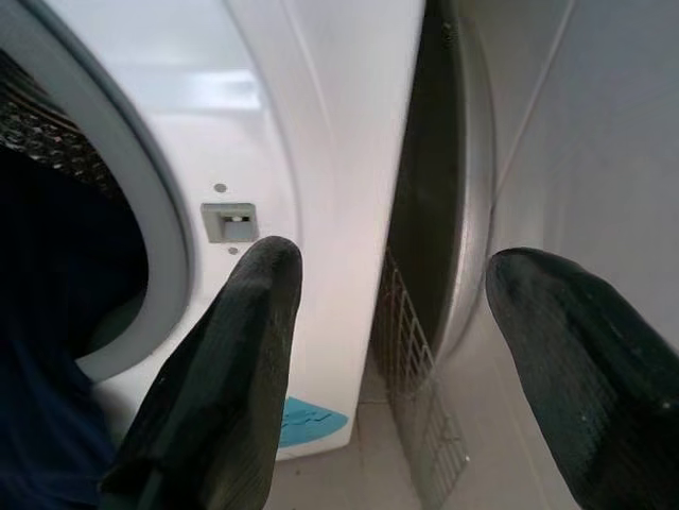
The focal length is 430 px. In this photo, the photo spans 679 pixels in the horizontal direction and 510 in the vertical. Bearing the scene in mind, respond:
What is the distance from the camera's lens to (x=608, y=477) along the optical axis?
0.198 ft

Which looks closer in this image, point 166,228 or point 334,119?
point 334,119

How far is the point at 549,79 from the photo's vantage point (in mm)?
270

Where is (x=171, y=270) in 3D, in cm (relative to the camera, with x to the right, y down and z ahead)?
(-9.8, 1.3, 25.5)

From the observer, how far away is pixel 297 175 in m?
0.209

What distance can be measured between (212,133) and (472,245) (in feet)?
0.722

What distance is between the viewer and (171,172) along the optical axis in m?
0.208

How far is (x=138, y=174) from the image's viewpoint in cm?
20.6

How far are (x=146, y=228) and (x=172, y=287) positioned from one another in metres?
0.048

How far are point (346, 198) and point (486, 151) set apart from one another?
0.458ft

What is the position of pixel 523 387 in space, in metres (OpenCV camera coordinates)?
(0.037, 0.028, 0.084)

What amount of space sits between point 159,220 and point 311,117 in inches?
4.02

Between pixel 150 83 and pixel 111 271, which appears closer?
pixel 150 83

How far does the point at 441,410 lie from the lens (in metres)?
0.472

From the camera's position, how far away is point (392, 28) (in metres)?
0.163

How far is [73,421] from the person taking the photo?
0.302m

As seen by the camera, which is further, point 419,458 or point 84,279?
point 419,458

